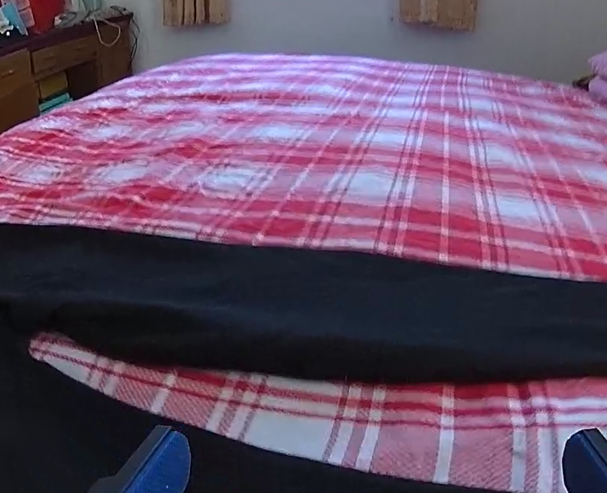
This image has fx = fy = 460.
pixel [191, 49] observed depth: 2.42m
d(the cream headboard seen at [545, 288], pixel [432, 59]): Cream headboard not found
